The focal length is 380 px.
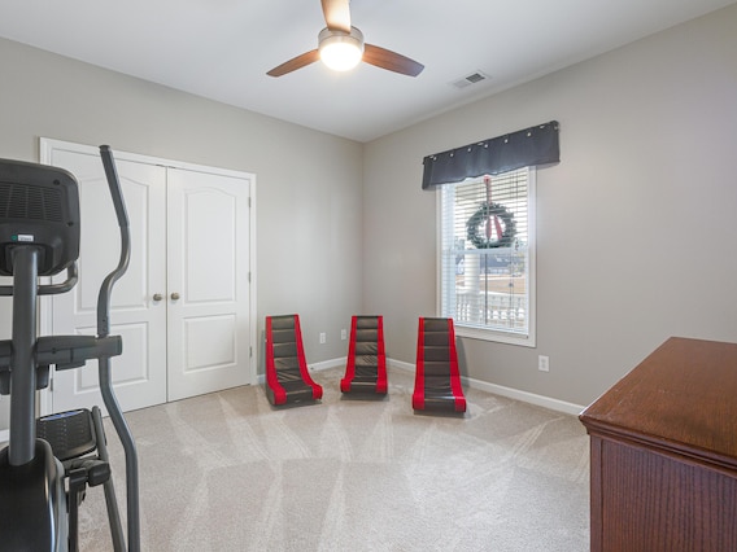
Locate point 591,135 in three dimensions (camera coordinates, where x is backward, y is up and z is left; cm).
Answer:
(-301, 108, -170)

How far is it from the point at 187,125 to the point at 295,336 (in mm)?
2219

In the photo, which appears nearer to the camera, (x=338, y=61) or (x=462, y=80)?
(x=338, y=61)

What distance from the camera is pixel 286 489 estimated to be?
205 centimetres

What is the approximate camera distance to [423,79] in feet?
10.8

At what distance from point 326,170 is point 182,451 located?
3.23 m

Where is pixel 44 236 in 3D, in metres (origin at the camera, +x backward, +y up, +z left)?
(-0.97, 0.10, 0.86)

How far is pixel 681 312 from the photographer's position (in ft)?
8.66

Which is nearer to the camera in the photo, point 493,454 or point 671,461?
point 671,461

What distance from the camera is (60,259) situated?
1.02 metres

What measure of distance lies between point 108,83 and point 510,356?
409cm

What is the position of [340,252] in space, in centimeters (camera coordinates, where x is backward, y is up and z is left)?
(-466, 29, 35)

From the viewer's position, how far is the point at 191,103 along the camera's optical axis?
134 inches

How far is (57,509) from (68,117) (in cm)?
301

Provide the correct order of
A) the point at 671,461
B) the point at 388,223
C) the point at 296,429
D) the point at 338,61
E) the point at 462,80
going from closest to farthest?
the point at 671,461, the point at 338,61, the point at 296,429, the point at 462,80, the point at 388,223

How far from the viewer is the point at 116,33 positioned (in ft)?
8.28

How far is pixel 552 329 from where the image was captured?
324 centimetres

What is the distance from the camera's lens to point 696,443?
2.60 feet

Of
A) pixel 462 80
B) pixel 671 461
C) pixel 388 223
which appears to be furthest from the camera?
pixel 388 223

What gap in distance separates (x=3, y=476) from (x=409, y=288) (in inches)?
148

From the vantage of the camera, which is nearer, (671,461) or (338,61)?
(671,461)

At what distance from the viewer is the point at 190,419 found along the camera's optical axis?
297 cm

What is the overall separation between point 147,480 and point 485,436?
7.16ft
